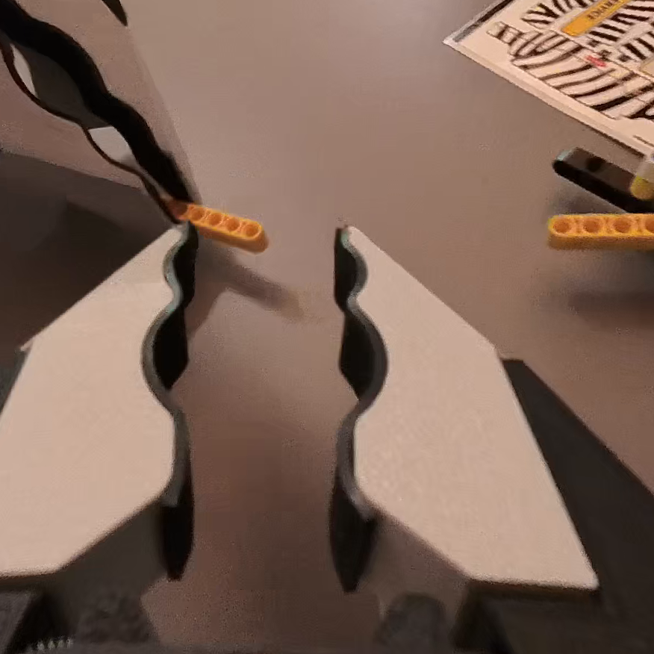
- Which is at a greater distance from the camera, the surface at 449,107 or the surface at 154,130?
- The surface at 449,107 is farther.
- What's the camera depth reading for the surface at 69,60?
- Somewhere near 7 inches.
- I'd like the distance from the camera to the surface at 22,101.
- The depth is 7 inches.
